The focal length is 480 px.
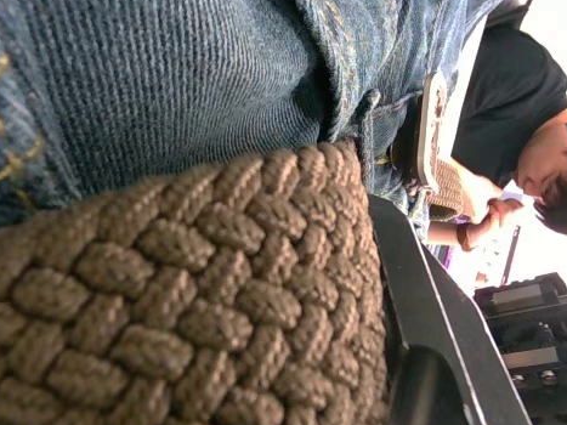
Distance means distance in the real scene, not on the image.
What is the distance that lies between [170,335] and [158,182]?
19 millimetres

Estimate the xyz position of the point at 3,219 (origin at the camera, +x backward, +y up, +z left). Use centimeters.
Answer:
(-6.6, -0.1, 3.9)

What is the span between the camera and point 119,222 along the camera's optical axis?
0.186 feet

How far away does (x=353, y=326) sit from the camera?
0.061 m

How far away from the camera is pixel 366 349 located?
6.1 centimetres

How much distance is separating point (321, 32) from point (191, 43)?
2.8 centimetres

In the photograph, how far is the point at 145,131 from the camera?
2.79 inches

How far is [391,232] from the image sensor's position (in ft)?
0.240

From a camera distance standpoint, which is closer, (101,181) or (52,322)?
(52,322)

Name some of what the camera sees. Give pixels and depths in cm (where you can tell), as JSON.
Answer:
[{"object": "person", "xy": [515, 122]}, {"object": "braided belt", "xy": [140, 326], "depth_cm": 5.4}]

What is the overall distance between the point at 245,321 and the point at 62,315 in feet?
0.067

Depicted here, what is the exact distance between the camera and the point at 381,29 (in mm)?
108

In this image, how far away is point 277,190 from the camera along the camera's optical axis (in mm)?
62

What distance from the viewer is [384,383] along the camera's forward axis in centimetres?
6.2

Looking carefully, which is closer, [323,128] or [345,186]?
[345,186]

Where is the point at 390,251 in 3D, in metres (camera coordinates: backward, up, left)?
(-0.070, -0.006, -0.015)

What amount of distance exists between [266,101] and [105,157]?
2.9 cm
